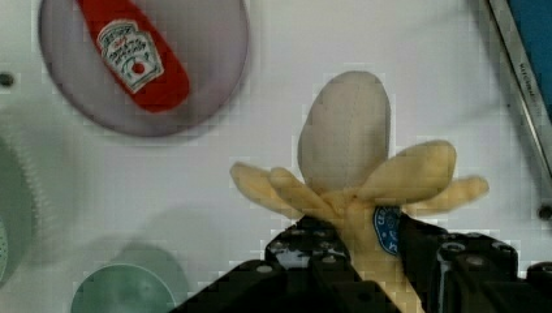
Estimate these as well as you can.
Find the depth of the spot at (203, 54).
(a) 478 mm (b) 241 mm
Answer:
(a) 478 mm
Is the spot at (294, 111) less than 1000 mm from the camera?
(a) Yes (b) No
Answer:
(a) Yes
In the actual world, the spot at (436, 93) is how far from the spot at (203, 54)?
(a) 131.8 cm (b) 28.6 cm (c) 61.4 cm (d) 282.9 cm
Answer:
(b) 28.6 cm
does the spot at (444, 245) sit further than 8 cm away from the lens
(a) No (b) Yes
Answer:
(b) Yes
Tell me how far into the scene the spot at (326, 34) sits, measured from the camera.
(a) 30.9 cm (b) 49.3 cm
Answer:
(b) 49.3 cm
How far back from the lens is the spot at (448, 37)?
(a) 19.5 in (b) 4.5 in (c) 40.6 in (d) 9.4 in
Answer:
(a) 19.5 in
